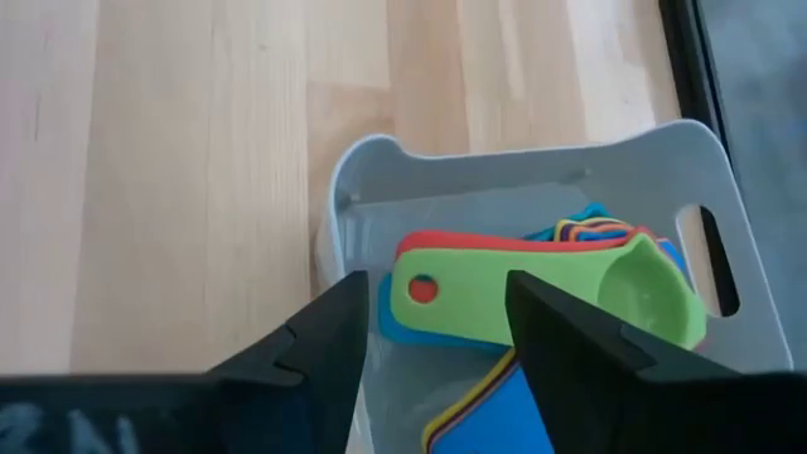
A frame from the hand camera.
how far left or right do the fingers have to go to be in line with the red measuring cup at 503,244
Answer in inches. Right: 1.1in
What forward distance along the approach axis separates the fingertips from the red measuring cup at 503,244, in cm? 4.7cm
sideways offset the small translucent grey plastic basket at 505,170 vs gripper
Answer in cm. Right: 4.1cm
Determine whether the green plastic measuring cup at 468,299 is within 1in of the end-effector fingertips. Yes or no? No
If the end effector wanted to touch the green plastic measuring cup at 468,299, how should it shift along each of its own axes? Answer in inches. Right: 0.5in, down: 1.0in, forward: 1.5in
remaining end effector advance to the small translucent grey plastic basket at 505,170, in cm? 10.9cm
